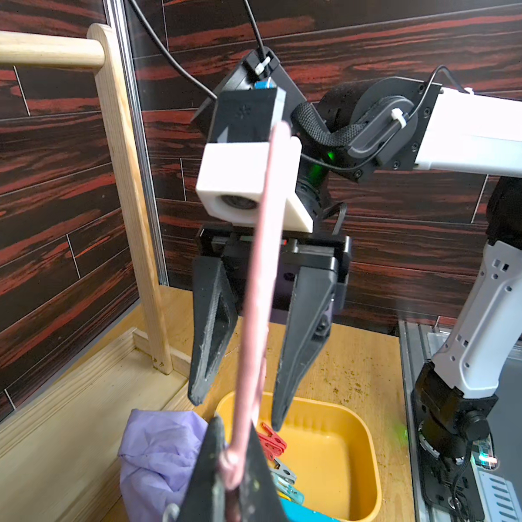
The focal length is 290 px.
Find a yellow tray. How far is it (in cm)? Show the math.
Pixel: (329, 455)
Edges: (288, 466), (374, 453)
Apparent size = sqrt((374 - 288)^2 + (466 - 453)^2) = 87 px
Physical size: about 13.2 cm
Depth = focal length * physical size / apparent size = 290 * 13.2 / 87 = 44.0 cm
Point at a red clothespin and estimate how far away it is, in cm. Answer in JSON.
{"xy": [273, 444], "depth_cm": 48.8}
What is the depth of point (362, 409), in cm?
55.0
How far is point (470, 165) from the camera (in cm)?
24.3
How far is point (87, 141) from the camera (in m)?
0.667
